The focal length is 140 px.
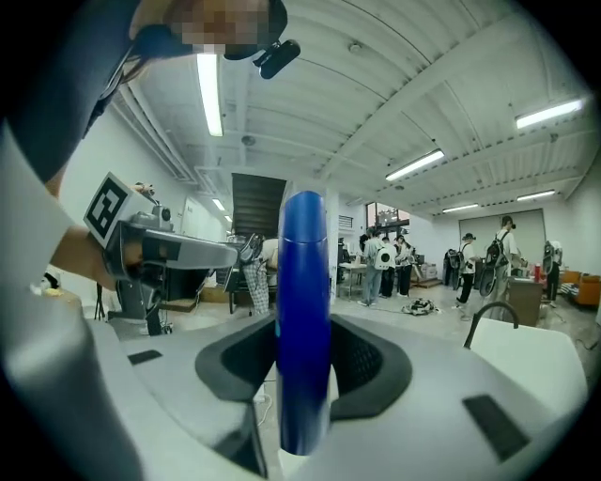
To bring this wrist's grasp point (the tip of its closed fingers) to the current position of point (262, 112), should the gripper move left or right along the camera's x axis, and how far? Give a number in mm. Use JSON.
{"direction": "left", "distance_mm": 577}

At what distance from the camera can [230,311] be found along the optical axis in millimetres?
2033

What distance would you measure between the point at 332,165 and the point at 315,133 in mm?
794

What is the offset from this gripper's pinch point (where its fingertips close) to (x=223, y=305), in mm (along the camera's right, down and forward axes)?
(-1450, 1107, 2182)

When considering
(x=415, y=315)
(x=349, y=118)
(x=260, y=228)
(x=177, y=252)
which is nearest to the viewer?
(x=177, y=252)

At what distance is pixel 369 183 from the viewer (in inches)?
138.73

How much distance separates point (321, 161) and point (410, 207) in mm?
4080

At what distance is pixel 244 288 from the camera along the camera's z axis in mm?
2377

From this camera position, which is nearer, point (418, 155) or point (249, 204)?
point (418, 155)

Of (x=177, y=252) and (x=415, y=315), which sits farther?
(x=415, y=315)

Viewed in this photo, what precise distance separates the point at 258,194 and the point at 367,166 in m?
2.812

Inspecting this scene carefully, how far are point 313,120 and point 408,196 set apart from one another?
3.947m

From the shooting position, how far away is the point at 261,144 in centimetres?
227.2

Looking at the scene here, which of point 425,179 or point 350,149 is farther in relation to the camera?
point 425,179

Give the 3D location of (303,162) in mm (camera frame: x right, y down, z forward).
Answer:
(7, -1746, 2842)

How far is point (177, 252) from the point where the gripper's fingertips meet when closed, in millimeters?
143

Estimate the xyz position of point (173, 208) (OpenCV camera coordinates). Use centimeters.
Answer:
(-311.9, -82.8, 265.9)

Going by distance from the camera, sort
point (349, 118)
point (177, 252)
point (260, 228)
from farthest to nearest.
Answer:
point (260, 228) → point (349, 118) → point (177, 252)

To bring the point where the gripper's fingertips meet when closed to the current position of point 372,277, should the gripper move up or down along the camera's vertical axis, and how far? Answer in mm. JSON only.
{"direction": "down", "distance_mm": 698}

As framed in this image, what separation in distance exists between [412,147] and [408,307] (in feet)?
9.789

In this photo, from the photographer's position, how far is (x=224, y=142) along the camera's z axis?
211.3cm

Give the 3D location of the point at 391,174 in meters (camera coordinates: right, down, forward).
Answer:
(1.726, -1.347, 2.389)

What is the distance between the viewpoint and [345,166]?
114.57 inches

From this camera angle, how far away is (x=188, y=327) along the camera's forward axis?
138.6 cm

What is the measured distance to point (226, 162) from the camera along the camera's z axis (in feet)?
8.646

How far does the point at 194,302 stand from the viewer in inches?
78.58

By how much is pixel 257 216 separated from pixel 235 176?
1.370 meters
